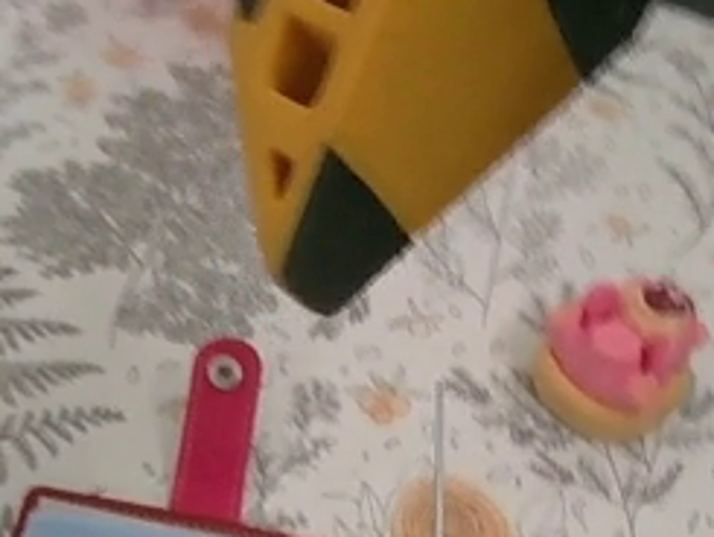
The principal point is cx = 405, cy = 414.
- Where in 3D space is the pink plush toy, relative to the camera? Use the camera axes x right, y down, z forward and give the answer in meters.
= 0.070, -0.022, 0.388
